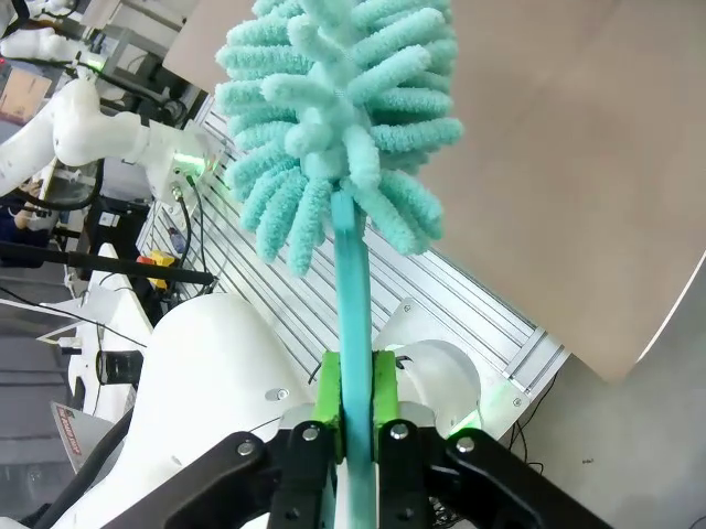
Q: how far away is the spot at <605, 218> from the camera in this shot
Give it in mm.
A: 340 mm
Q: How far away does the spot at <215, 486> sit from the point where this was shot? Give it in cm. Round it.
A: 8 cm
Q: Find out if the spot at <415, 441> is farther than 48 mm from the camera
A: yes
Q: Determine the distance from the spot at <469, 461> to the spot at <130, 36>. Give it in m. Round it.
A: 2.46 m
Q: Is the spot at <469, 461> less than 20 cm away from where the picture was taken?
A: yes
